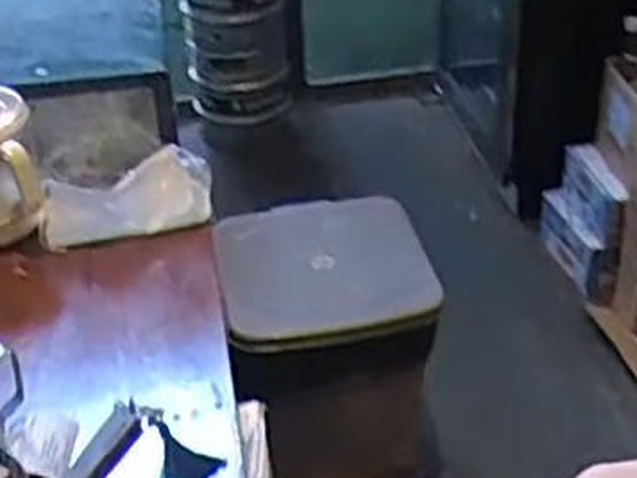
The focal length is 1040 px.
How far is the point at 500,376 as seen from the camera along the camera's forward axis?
2.05 metres

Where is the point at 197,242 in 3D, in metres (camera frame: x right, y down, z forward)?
(-0.146, 0.004, 1.263)

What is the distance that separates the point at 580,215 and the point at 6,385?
166.2 cm

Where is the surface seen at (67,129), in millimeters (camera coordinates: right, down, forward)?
(-318, -138, 1319)

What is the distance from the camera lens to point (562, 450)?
2036 millimetres

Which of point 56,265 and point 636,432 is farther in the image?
point 636,432

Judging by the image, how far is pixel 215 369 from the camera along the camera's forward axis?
1058mm

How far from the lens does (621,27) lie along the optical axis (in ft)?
7.24

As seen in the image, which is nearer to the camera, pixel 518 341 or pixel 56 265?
pixel 56 265

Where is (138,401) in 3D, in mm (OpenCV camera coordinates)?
(-178, 161, 1028)

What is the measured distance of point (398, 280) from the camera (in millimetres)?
1629

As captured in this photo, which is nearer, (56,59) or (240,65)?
(56,59)

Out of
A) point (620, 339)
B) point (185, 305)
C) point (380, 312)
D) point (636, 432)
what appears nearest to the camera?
point (185, 305)

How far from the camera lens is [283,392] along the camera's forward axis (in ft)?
5.50

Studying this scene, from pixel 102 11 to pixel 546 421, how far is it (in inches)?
45.33

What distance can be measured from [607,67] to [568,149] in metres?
0.27

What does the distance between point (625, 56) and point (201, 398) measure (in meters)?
1.58

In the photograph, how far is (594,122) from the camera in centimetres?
234.2

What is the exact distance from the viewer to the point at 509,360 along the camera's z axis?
2059 millimetres

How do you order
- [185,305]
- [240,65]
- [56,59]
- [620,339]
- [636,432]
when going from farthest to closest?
1. [240,65]
2. [620,339]
3. [636,432]
4. [56,59]
5. [185,305]

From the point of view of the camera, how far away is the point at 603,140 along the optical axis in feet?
7.76

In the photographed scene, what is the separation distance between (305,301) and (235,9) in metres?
1.43

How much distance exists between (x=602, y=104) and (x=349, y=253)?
920mm
